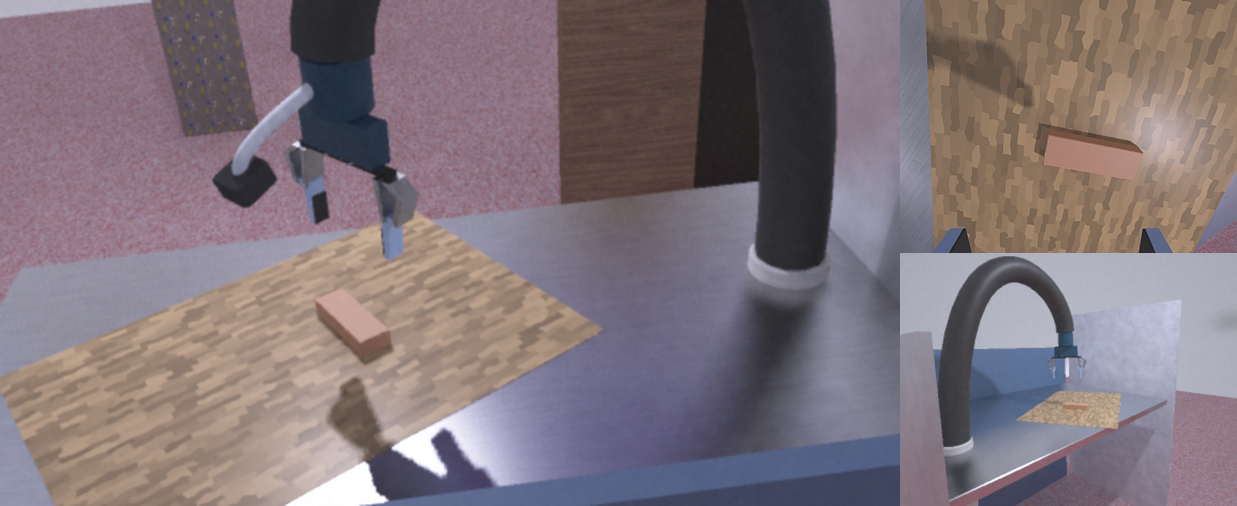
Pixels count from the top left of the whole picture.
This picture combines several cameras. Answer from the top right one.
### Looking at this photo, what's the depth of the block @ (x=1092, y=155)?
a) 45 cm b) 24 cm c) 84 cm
b)

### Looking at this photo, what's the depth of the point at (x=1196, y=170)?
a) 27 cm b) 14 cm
a)

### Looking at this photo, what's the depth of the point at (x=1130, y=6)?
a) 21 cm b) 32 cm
a)

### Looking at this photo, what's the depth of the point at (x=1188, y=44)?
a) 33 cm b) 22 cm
b)

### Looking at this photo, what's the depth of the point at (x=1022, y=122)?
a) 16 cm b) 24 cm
b)

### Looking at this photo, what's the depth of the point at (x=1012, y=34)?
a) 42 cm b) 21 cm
b)

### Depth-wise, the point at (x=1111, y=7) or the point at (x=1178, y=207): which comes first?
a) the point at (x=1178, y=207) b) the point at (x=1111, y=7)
b)

